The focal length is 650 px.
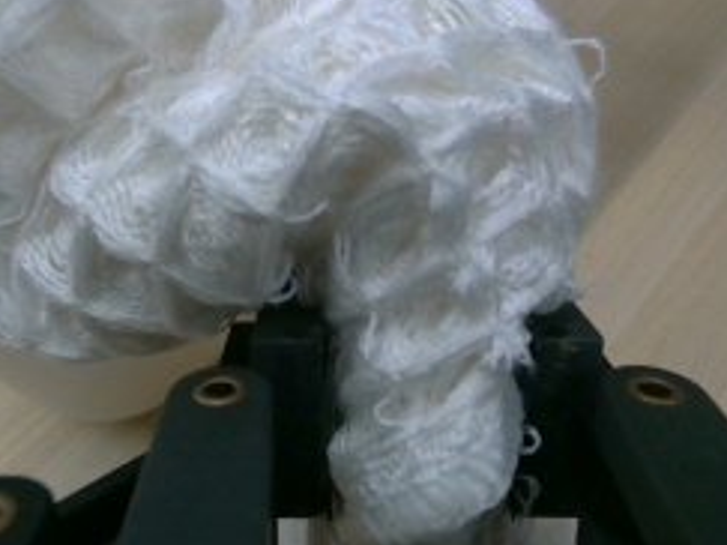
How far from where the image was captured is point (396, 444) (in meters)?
0.076

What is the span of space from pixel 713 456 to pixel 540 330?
2.4 cm

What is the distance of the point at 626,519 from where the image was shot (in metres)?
0.067

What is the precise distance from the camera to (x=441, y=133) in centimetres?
7.0

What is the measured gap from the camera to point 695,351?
196 mm

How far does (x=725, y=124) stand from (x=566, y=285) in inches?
7.74

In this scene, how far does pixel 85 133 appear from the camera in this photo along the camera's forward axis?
7.7 centimetres

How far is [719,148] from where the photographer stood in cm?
23.4

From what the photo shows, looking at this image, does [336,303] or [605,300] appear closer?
[336,303]

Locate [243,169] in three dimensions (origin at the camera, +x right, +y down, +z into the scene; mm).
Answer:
(-13, -11, 70)

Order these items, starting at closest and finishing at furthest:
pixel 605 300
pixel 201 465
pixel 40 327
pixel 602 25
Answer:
pixel 201 465, pixel 40 327, pixel 605 300, pixel 602 25

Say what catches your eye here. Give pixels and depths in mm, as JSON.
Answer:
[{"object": "white knitted cloth", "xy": [204, 136], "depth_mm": 72}]

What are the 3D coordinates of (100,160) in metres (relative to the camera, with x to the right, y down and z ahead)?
(-0.031, -0.013, 0.075)

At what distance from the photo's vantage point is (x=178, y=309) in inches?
3.20

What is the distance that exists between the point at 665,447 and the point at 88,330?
68mm

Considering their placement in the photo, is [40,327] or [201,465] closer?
[201,465]

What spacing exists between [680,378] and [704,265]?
154mm

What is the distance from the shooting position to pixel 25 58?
2.78 inches
